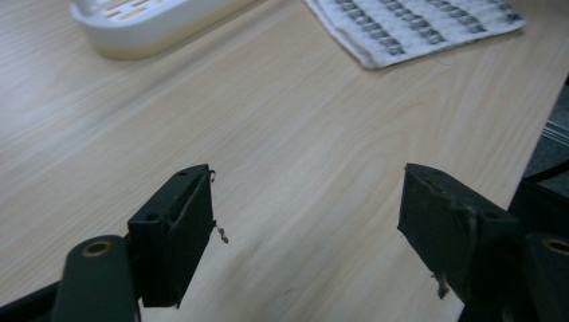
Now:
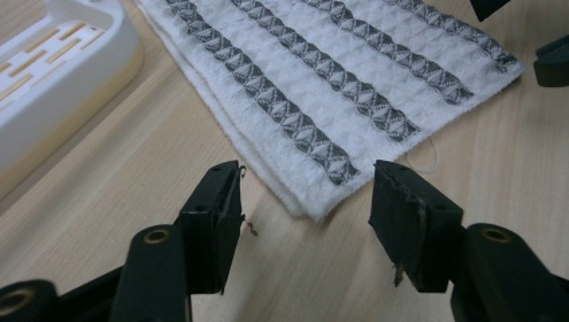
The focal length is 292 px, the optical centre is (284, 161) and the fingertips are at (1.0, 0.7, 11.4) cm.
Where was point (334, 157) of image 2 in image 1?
[392, 44]
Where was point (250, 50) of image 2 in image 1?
out of view
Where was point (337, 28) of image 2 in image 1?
out of view
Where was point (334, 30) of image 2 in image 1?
out of view
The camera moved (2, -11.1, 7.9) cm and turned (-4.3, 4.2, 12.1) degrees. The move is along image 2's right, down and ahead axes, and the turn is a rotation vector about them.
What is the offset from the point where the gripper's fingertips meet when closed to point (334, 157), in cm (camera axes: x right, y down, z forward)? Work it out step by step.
In image 1: (392, 44)
Lens distortion: small
Corrected for the turn = (392, 44) rotated by (4.3, -4.2, -12.1) degrees = (342, 2)
Shift in y = 2 - 157 = -155 px
Pixels from centre = 2 - 161 = -159 px
Depth = (focal length · move down - pixels from centre · move ahead) / shift = (292 · (-11.1) - (-159) · 7.9) / (-155) = (-3241.2 - (-1256.1)) / (-155) = -1985.1 / (-155) = 12.8 cm
Right of the camera = (x - centre x) · depth / focal length = (334 - 284) · 12.8 / 292 = 2.2 cm
Down from the camera = (y - centre y) · depth / focal length = (157 - 161) · 12.8 / 292 = -0.2 cm
Offset = (right, down, depth) - fingertips = (2.2, -0.2, 12.8) - (1.0, 0.7, 11.4) = (1.2, -0.9, 1.4) cm
If I closed now, would that point be between the fingertips? no
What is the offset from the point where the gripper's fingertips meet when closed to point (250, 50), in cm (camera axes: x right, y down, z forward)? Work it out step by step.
In image 1: out of view, so can't triangulate
Estimated depth ≈ 16.3 cm
Right of the camera = (x - centre x) · depth / focal length = (250 - 284) · 16.3 / 292 = -1.9 cm
Down from the camera = (y - centre y) · depth / focal length = (50 - 161) · 16.3 / 292 = -6.2 cm
Offset = (right, down, depth) - fingertips = (-1.9, -6.2, 16.3) - (1.0, 0.7, 11.4) = (-2.9, -6.9, 4.9) cm
If I closed now, would that point be between the fingertips? no
